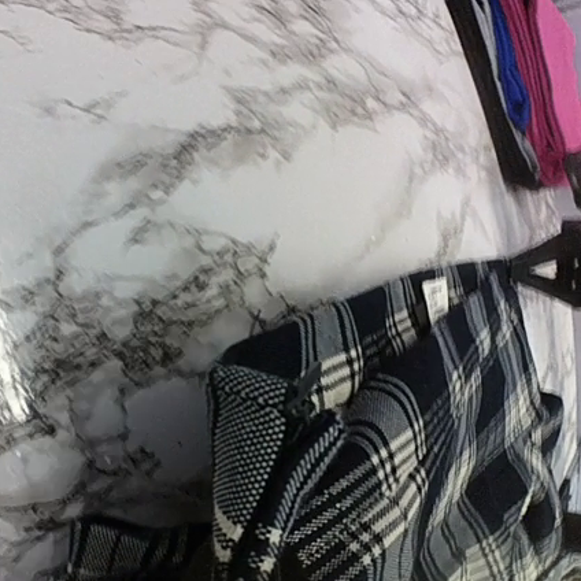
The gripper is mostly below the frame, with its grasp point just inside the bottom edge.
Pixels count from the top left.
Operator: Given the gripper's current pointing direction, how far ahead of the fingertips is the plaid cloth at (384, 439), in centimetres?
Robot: Approx. 7.2 centimetres.
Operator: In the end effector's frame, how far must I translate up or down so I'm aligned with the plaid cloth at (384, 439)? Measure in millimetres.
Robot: You'd move 24 millimetres down.
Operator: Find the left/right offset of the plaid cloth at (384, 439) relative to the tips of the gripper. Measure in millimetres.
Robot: Approximately 54 millimetres to the right.
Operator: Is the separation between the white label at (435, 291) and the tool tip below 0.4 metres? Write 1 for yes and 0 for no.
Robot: 1
